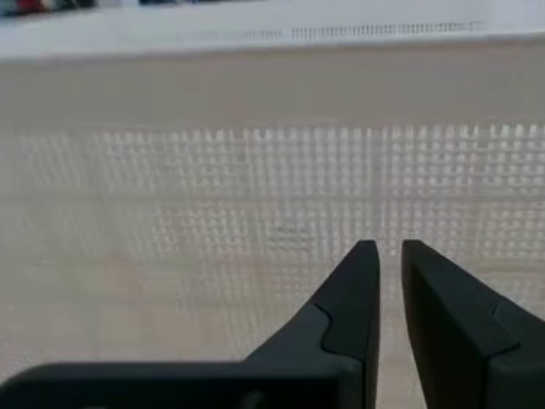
<question>To get my fingers lined up with the tub at <308, 155>, which way and how far do I move sideways? Reply in plain English.</question>
<answer>Centering the tool tip on the tub at <308, 155> calls for a sideways translation of 2.1 cm to the left.</answer>
<question>how much further does the gripper need to advance to be level with the tub at <308, 155>
Reply in plain English.</question>
<answer>The forward offset of the tub at <308, 155> from the gripper's fingertips along the gripper's axis is 4.1 cm.</answer>
<question>Which direction, up or down in its own view, must the hand go to point right at the tub at <308, 155>? Reply in plain English.</question>
<answer>Pointing the TCP at the tub at <308, 155> means moving it in the image up.</answer>
